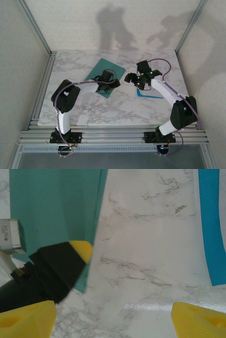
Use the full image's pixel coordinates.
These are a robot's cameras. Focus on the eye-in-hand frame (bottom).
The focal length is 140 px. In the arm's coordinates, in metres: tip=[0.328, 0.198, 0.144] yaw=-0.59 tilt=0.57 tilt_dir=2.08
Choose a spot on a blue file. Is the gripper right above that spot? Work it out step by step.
Blue file: pixel (212, 221)
Going straight down, the gripper lands at: (157, 265)
Offset right in the picture ≈ 0.059 m
Offset up in the picture ≈ 0.061 m
Picture right, in the arm's axes = (cos(yaw), sin(yaw)) = (cos(-0.59), sin(-0.59)) = (0.831, -0.556)
Picture up, in the arm's axes = (-sin(yaw), cos(yaw)) = (0.556, 0.831)
Move = offset right * picture right + offset up * picture up = 0.059 * (0.831, -0.556) + 0.061 * (0.556, 0.831) = (0.083, 0.018) m
Target = tip + move = (0.328, 0.198) + (0.083, 0.018) = (0.411, 0.216) m
Distance to move = sqrt(0.083^2 + 0.018^2) = 0.085 m
Lined up (within 0.02 m)? 0.085 >= 0.02, so no
